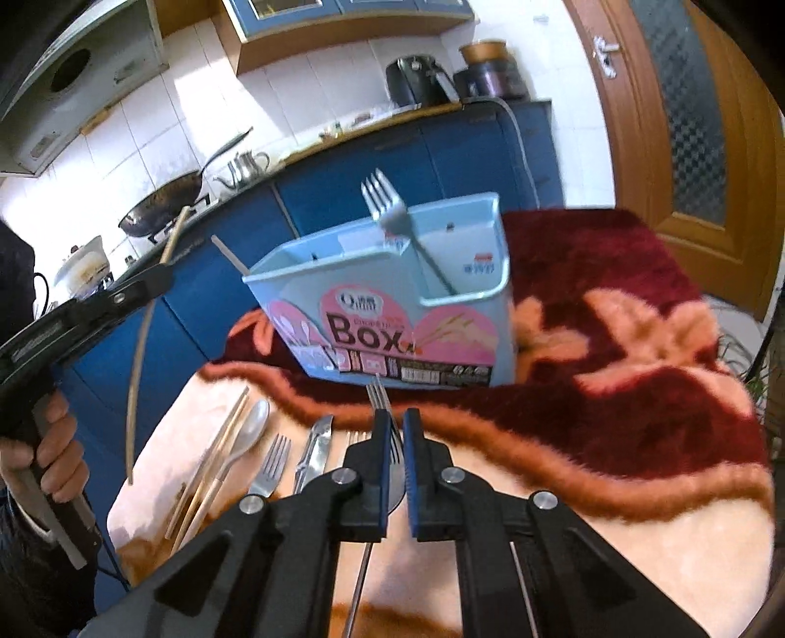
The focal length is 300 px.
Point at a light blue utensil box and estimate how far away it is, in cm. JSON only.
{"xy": [353, 300], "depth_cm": 17.6}
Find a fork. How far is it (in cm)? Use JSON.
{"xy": [385, 204], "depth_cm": 19.4}
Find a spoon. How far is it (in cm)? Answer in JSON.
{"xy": [254, 424], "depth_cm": 22.3}
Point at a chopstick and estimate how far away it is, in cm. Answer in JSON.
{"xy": [230, 426], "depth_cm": 24.4}
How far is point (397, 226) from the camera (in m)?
0.199
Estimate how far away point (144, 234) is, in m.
0.640
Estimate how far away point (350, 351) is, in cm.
21.3
